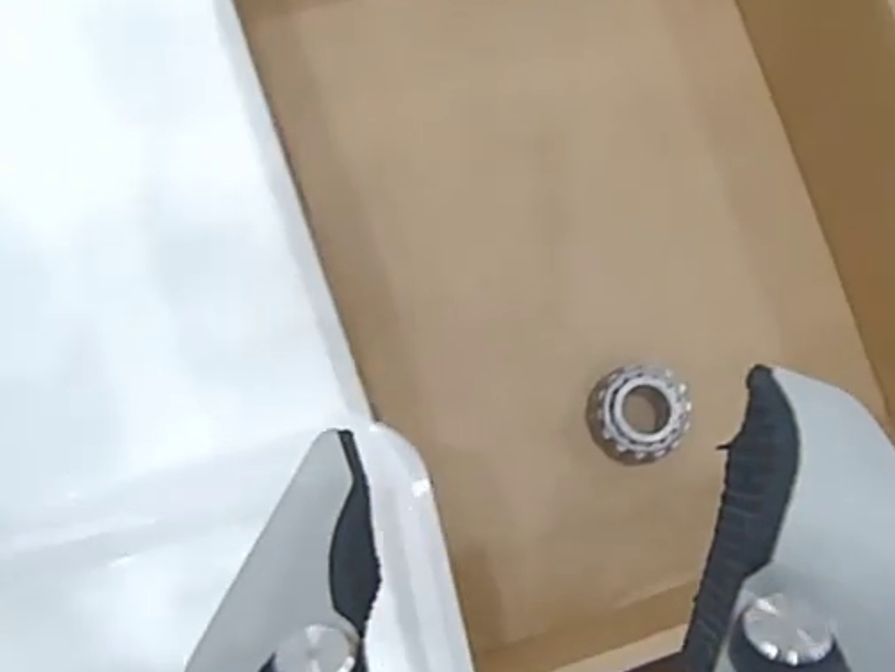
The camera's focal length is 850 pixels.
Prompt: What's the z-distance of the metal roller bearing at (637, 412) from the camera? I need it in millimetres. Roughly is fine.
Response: 327

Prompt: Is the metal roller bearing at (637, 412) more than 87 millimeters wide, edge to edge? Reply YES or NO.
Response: NO

